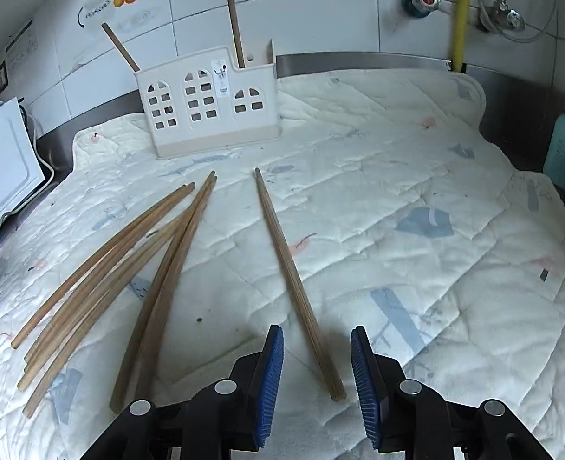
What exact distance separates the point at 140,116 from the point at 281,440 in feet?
1.74

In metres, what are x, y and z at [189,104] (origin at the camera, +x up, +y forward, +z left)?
(0.169, 0.345, 0.127)

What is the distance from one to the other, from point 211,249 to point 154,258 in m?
0.05

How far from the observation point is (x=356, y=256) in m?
0.18

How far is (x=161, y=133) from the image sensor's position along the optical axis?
1.235 feet

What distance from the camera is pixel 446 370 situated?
0.10m

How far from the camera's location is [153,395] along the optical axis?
0.12 metres

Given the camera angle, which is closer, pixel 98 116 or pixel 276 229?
pixel 276 229

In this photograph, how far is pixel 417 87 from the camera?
350 millimetres

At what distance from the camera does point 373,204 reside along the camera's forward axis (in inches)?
8.68

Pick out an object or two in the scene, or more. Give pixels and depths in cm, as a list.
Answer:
- single chopstick (294, 276): 16.6 cm
- white holder (211, 104): 34.6 cm

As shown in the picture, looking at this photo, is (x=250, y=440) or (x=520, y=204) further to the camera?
(x=520, y=204)

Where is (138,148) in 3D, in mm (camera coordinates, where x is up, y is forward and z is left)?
(157, 475, 271)

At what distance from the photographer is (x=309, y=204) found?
9.21 inches

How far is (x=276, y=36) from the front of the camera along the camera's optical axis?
37.8 cm

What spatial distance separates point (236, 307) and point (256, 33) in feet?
1.38

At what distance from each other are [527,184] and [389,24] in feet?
1.01

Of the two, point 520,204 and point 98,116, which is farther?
point 98,116
